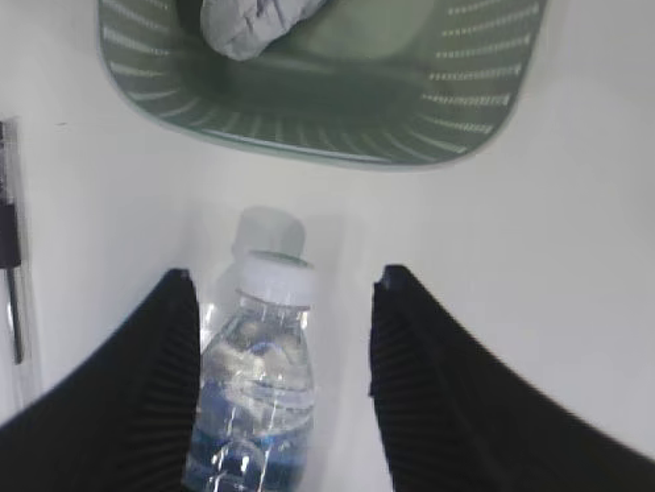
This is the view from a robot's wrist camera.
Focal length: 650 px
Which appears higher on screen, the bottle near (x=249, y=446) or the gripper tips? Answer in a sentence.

In the photo, the gripper tips appear higher than the bottle near (x=249, y=446).

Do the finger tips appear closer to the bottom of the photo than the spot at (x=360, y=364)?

No.

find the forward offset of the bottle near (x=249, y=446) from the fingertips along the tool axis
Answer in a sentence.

Counting only the direction the gripper points, the bottle near (x=249, y=446) is ahead of the jaw tips by 8.7 centimeters.

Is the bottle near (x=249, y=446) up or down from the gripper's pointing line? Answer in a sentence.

In the gripper frame, pointing straight at the bottle near (x=249, y=446) requires the gripper to move down.

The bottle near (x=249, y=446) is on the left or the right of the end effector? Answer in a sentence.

For alignment with the bottle near (x=249, y=446), the direction of travel is left.

